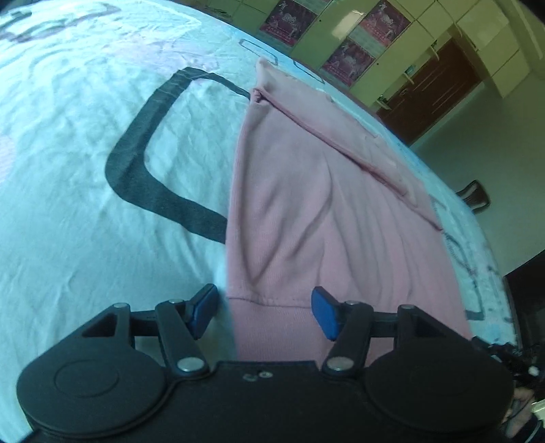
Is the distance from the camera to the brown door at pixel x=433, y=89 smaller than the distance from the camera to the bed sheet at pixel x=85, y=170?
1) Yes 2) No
2
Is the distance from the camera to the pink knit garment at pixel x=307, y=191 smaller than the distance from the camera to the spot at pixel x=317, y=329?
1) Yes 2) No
2
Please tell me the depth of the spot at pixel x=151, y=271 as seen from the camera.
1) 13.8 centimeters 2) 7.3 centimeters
1
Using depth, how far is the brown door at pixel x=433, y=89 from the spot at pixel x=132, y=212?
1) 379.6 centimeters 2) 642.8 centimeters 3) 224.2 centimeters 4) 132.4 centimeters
1
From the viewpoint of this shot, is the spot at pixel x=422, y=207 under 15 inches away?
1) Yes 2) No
2
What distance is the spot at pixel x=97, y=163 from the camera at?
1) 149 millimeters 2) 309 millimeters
1
